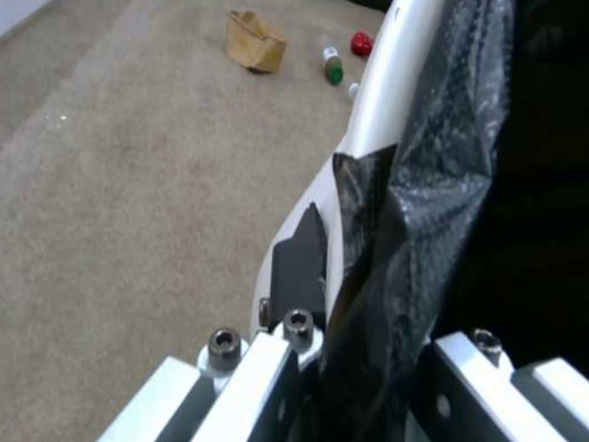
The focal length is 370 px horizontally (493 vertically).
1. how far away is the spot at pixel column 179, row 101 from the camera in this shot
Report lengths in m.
0.788
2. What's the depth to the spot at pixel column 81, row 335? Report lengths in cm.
43.0
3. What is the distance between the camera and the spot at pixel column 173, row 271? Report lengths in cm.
51.7
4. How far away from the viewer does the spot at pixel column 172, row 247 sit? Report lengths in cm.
54.3
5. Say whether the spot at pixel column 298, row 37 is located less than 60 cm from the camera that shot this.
nope
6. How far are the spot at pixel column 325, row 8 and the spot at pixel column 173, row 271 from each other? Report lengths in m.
1.165
